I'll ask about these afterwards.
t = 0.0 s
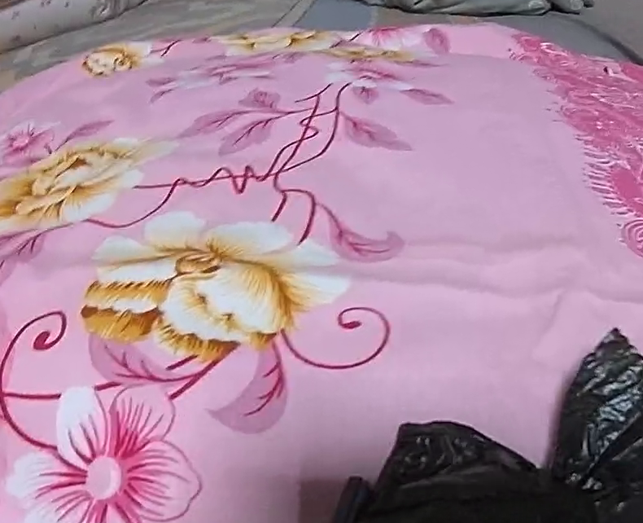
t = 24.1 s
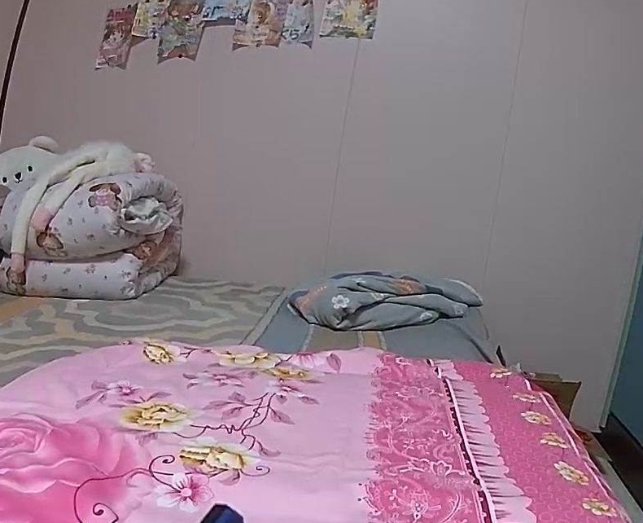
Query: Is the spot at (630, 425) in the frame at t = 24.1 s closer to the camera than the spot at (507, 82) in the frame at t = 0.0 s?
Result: nope
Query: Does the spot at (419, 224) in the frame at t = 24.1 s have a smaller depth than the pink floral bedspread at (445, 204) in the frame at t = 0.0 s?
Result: nope
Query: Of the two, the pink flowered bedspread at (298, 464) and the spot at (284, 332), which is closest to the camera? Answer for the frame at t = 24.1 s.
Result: the pink flowered bedspread at (298, 464)
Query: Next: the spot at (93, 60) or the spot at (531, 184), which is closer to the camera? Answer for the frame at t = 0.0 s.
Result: the spot at (531, 184)
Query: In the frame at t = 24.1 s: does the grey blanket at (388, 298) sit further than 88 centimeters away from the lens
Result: yep
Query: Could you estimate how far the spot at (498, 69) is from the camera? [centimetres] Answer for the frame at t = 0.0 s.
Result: 38.5 centimeters
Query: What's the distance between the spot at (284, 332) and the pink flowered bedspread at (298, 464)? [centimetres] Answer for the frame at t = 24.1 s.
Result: 75.6 centimeters
